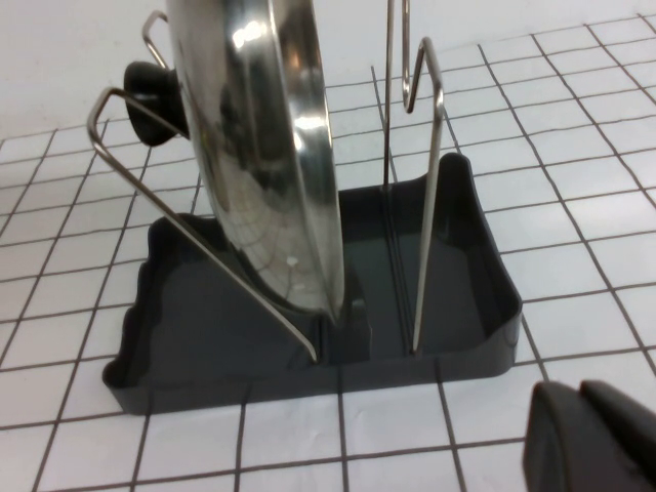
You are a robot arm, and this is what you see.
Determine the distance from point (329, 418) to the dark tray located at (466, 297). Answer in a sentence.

It's about 110 millimeters.

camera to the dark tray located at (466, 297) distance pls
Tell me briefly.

Looks like 358 millimeters.

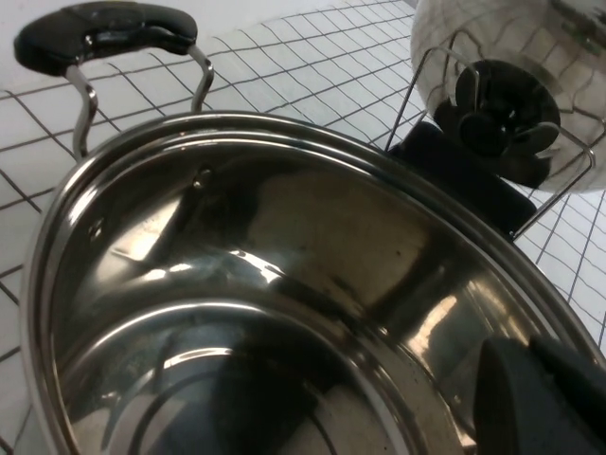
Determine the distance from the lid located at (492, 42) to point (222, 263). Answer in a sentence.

It's about 257 millimeters.

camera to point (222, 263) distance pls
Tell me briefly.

Looks like 305 millimeters.

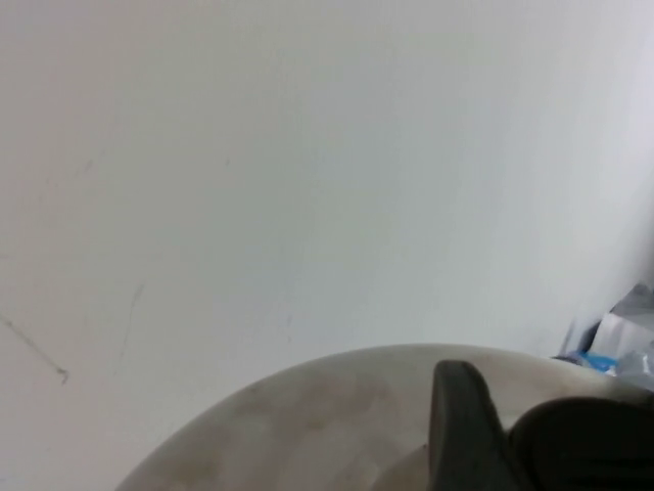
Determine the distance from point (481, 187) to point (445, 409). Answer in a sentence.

It's about 561 millimeters.

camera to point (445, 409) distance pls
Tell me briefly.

Looks like 92 millimeters.

